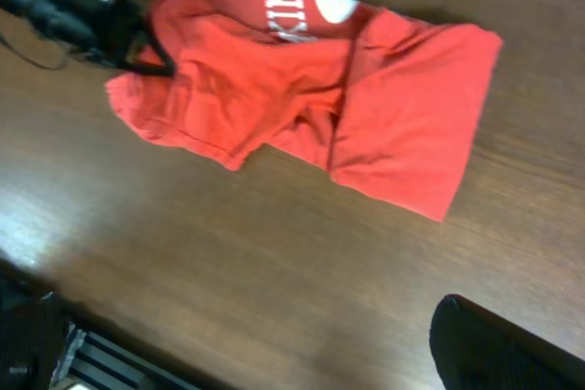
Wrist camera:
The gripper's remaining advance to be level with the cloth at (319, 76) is 13.8 in.
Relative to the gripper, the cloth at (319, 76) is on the right.
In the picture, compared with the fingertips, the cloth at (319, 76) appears higher.
